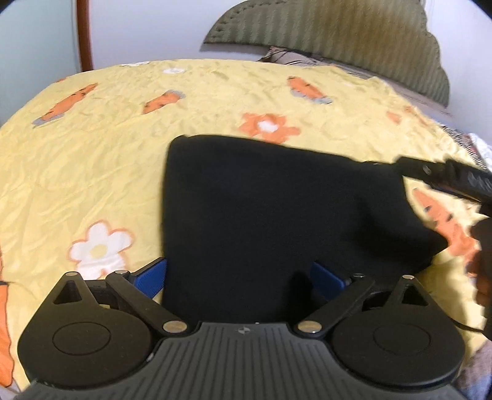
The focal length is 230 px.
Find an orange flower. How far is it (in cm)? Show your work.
Location: (270, 127)
Edge pixels: (245, 121), (298, 134)
Apparent span = √((298 − 245)² + (134 − 121)²) = 55 px
True span ≈ 8.4 cm
Depth = focal length × true span / apparent span = 230 × 8.4 / 55 = 35.1 cm
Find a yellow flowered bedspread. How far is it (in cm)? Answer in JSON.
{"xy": [82, 154], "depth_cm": 25.3}
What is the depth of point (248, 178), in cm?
21.6
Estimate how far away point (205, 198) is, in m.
0.193
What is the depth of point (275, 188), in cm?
21.2
